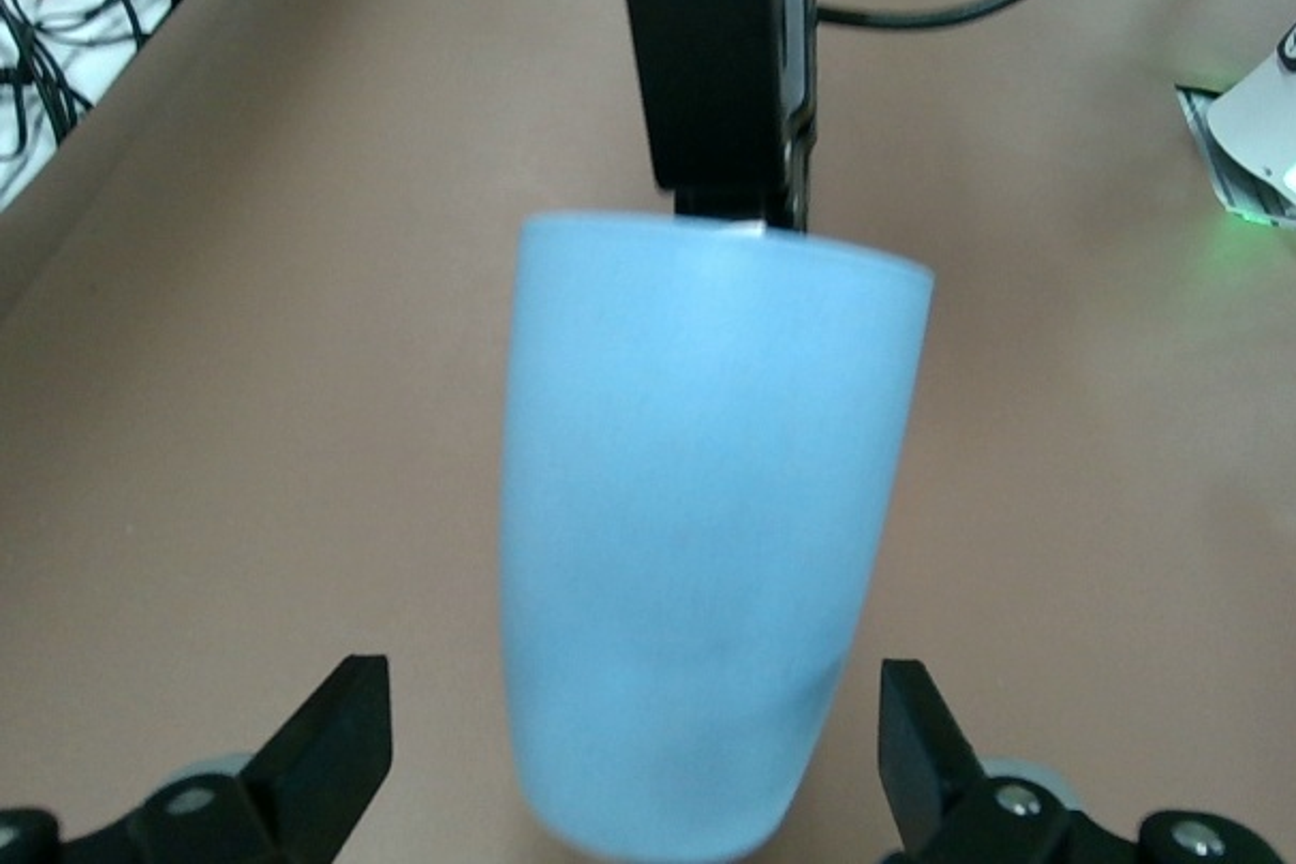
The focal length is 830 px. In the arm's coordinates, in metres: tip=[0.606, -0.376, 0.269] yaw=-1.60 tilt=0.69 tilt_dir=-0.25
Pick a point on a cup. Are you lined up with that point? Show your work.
Cup: pixel (708, 563)
Spot straight below the gripper: (639, 673)
Error right in the image ≈ 0.008 m
Error up in the image ≈ 0.009 m
Image right, in the arm's axes = (cos(yaw), sin(yaw)) = (cos(-1.60), sin(-1.60)) = (-0.029, -1.000)
Image up, in the arm's axes = (-sin(yaw), cos(yaw)) = (1.000, -0.029)
Move = error right × image right + error up × image up = 0.008 × (-0.029, -1.000) + 0.009 × (1.000, -0.029) = (0.009, -0.008) m
New position = tip + move = (0.606, -0.376) + (0.009, -0.008) = (0.615, -0.384) m
Length of the move = √(0.009² + (-0.008)²) = 0.012 m
Lined up (within 0.02 m)? 0.012 < 0.02, so yes
